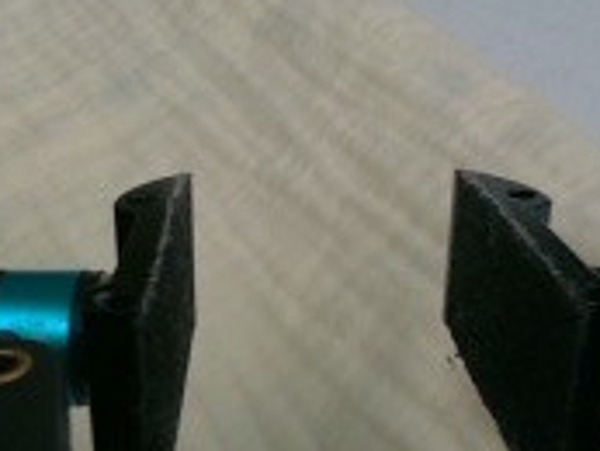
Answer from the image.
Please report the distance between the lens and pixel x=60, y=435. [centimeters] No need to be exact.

Depth: 6 cm.

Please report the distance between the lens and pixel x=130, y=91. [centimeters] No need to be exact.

Depth: 23 cm.

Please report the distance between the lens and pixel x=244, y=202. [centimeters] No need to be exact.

Depth: 20 cm.

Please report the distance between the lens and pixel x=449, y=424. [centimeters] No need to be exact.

Depth: 15 cm.

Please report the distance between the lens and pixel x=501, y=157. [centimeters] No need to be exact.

Depth: 19 cm.

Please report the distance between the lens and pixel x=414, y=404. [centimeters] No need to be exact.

Depth: 16 cm.

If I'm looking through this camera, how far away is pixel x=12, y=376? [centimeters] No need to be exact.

Roughly 7 cm from the viewpoint.

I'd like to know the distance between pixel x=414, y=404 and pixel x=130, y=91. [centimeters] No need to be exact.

13 cm or so.

